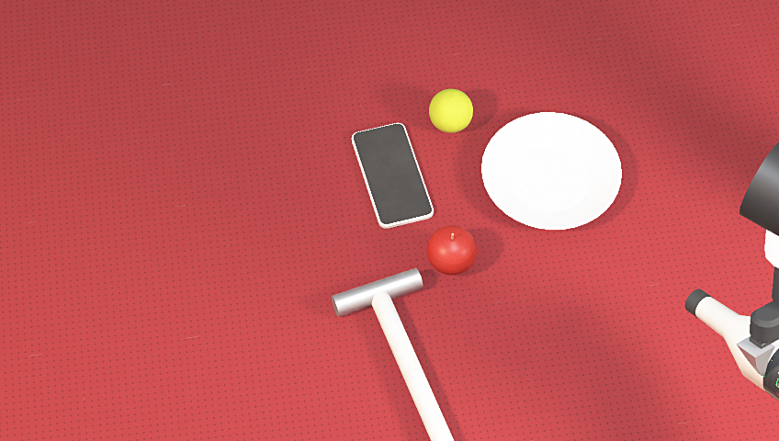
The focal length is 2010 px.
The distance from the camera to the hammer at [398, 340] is 241 centimeters.
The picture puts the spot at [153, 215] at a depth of 253 centimeters.
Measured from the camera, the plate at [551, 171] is 257 centimeters away.
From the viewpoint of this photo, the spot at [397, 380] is 241 centimeters away.
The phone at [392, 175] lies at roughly 256 centimeters from the camera.
